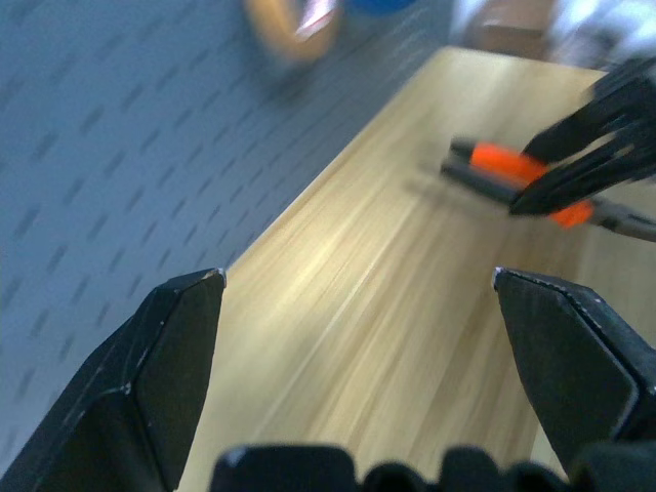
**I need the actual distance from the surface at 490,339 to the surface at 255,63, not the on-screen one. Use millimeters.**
Approx. 242 mm

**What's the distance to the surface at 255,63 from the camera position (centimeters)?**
Approx. 27 cm

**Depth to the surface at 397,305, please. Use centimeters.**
Approx. 29 cm

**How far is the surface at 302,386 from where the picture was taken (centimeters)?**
Approx. 26 cm

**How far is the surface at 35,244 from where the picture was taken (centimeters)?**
Approx. 19 cm

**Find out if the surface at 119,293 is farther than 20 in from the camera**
No

